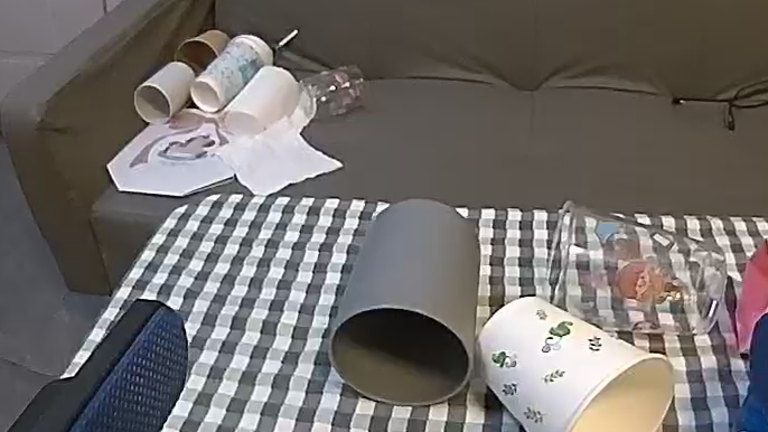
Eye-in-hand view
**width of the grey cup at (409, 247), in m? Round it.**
about 0.07 m

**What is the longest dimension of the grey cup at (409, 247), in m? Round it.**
about 0.11 m

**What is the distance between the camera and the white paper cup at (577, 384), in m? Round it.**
about 0.28 m

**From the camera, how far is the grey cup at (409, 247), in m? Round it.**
about 0.35 m

